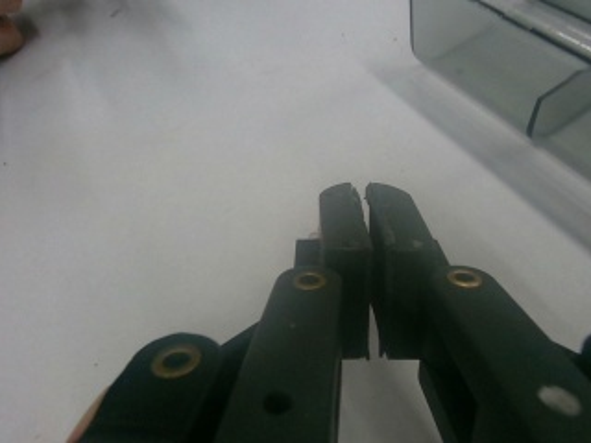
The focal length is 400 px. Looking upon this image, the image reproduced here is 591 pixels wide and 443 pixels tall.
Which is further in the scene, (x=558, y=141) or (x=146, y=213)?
(x=146, y=213)

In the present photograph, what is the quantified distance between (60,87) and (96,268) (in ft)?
0.40

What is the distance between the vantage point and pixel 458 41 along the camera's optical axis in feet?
0.55

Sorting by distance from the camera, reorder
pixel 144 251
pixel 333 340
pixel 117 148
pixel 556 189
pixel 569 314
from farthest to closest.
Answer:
pixel 117 148 > pixel 144 251 > pixel 556 189 > pixel 569 314 > pixel 333 340

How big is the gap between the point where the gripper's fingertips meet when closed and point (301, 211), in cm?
4.0

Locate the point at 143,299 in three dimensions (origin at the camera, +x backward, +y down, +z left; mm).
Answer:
(-141, 27, 51)

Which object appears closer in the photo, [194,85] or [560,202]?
[560,202]

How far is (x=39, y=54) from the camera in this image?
0.24 m

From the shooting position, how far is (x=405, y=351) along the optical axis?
0.249ft

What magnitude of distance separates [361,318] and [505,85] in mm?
124

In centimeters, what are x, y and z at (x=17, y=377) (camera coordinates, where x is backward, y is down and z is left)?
(-13.7, 5.0, 8.9)

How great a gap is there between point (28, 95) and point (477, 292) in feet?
0.81

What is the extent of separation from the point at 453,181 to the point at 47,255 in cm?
15.5

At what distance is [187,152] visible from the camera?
175 millimetres

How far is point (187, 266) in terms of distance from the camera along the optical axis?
0.14m

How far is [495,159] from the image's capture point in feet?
0.45

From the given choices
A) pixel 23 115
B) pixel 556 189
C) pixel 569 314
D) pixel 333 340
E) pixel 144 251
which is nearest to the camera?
pixel 333 340

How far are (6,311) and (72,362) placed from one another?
0.04 meters

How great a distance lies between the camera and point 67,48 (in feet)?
0.79

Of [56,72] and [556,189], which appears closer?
[556,189]

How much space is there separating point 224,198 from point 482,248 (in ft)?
0.31

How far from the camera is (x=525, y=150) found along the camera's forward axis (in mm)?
137

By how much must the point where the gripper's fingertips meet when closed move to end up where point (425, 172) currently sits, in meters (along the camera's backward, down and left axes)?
(-0.031, -0.024, -0.028)

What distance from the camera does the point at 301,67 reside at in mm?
188

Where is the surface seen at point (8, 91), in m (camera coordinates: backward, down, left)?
(-0.230, -0.070, 0.154)

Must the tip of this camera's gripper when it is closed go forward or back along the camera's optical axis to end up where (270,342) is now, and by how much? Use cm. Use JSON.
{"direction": "back", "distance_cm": 5.3}

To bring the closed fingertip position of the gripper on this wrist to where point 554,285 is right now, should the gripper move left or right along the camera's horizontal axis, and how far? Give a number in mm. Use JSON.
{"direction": "right", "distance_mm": 57}
